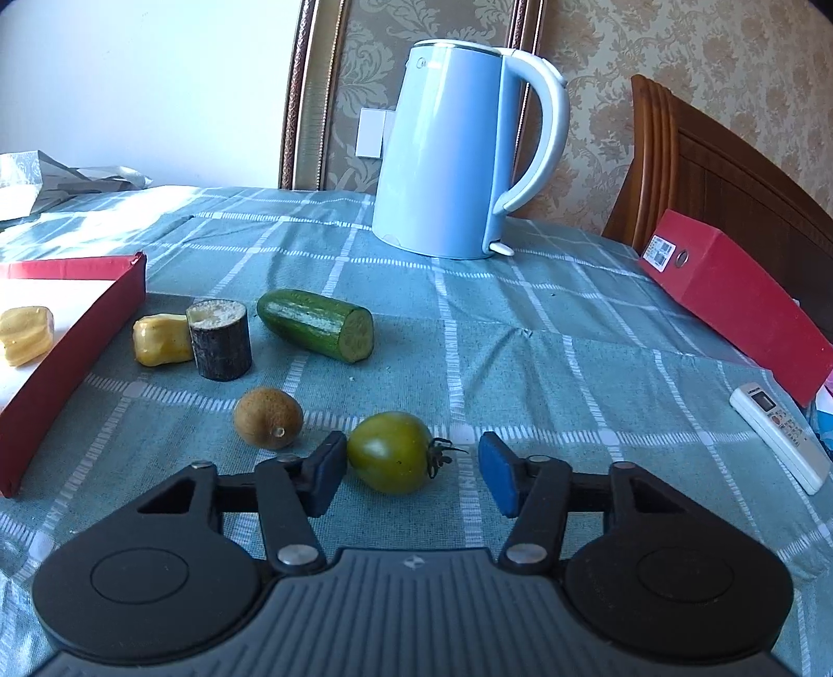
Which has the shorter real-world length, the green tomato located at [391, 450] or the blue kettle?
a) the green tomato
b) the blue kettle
a
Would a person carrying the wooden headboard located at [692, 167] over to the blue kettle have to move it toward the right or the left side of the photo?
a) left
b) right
a
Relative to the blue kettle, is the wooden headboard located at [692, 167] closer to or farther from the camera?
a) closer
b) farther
b
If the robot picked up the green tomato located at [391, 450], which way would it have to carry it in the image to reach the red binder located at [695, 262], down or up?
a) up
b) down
a
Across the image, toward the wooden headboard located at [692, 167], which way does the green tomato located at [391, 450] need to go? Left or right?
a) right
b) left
a
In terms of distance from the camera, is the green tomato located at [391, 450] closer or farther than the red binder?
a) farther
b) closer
b
